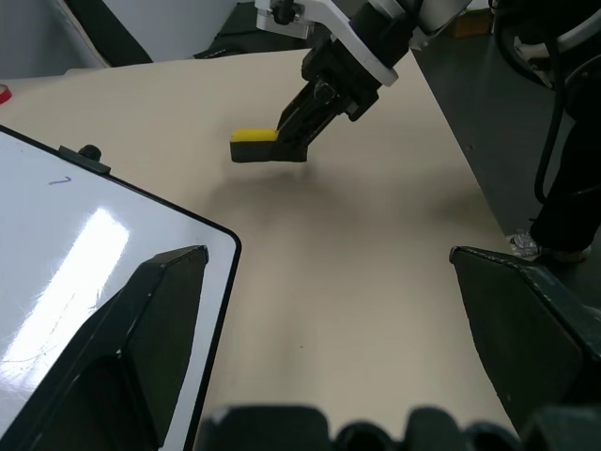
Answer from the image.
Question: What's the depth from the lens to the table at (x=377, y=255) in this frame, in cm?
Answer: 27.1 cm.

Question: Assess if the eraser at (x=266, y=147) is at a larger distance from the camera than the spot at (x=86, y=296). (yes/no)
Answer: Yes.

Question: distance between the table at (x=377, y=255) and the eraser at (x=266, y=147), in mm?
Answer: 126 mm.

